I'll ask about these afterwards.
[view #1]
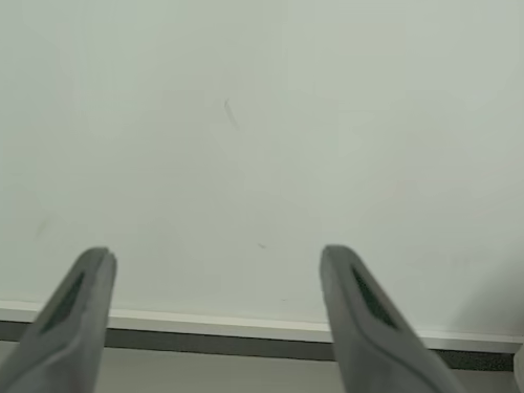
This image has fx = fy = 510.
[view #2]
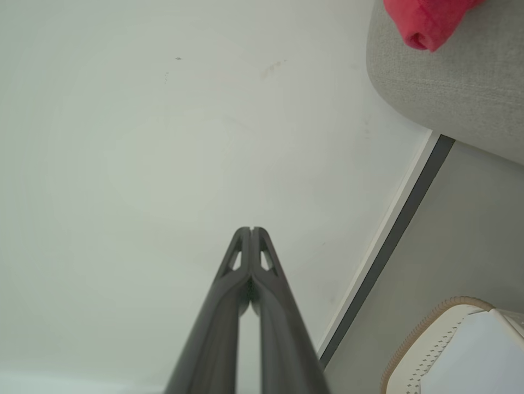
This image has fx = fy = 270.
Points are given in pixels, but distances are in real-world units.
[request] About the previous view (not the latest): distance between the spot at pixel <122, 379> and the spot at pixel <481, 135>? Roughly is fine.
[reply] Roughly 547 millimetres.
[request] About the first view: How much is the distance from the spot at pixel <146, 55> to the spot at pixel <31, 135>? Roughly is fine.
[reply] Roughly 156 millimetres.
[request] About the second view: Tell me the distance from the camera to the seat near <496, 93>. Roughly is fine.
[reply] Roughly 195 millimetres.
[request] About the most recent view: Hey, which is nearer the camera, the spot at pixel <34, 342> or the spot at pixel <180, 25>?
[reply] The spot at pixel <180, 25>.
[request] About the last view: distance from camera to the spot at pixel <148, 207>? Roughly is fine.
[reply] Roughly 584 millimetres.
